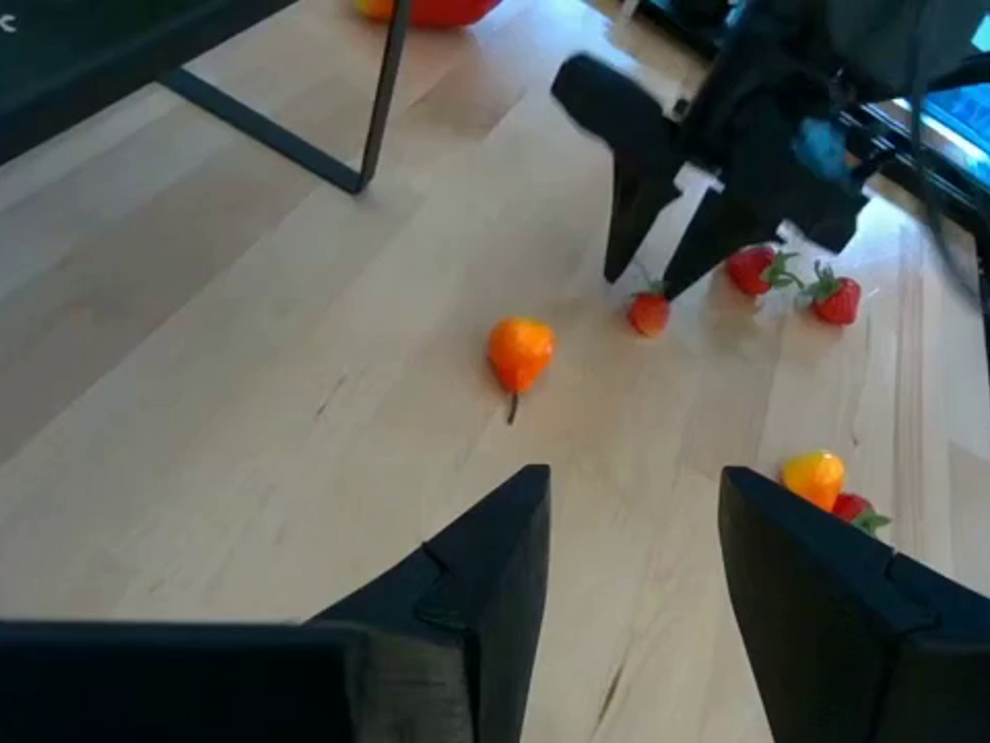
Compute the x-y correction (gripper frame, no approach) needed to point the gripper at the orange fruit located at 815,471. It's 0.120 m right and 0.113 m down.
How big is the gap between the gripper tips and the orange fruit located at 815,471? About 0.276 m straight-line.
